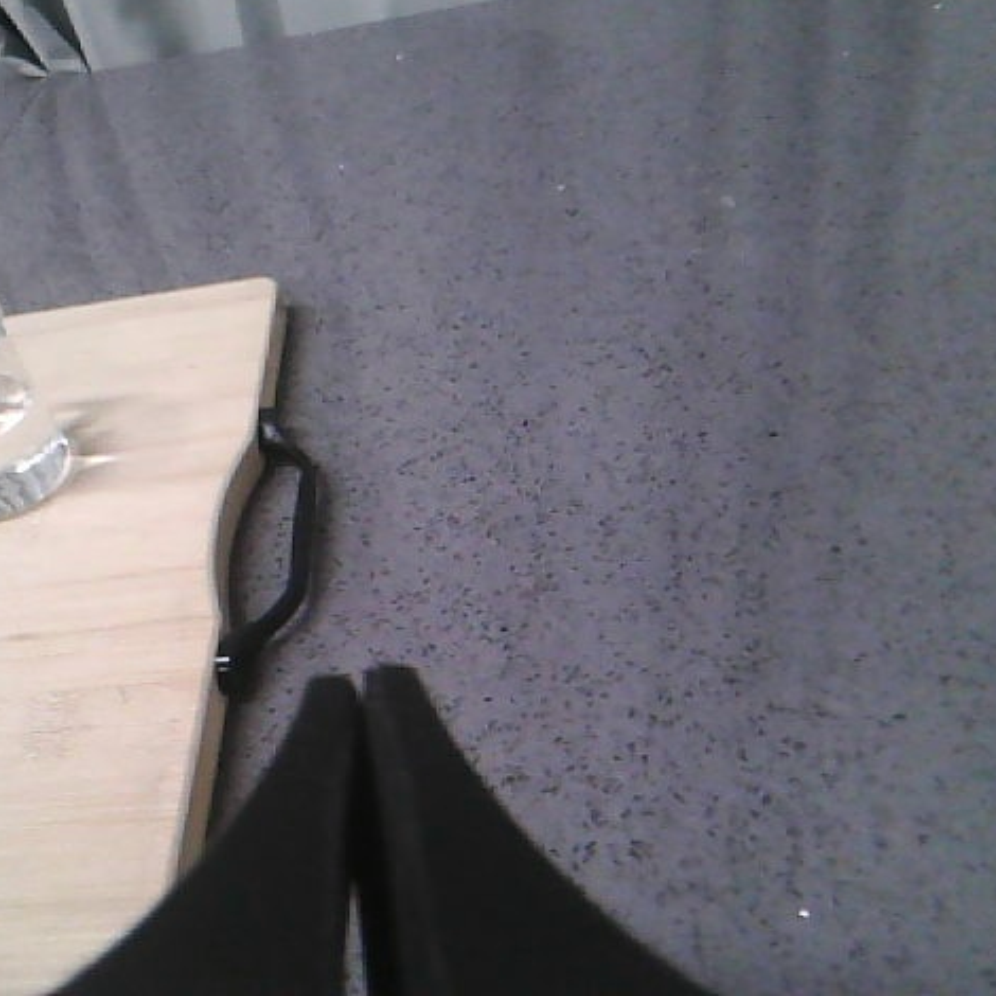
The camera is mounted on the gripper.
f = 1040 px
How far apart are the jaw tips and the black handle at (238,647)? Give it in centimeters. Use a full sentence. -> From the fingertips, the distance to the black handle at (238,647) comes to 17.3 cm.
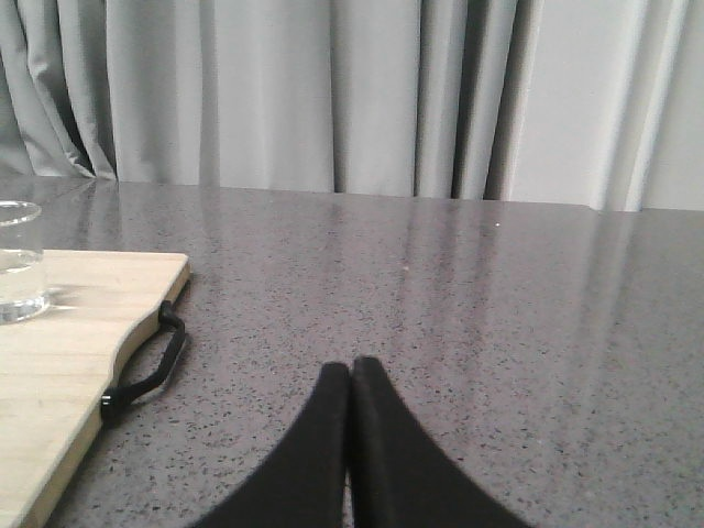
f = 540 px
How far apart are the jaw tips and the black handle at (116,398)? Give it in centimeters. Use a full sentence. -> From the fingertips, the distance to the black handle at (116,398) comes to 18.8 cm.
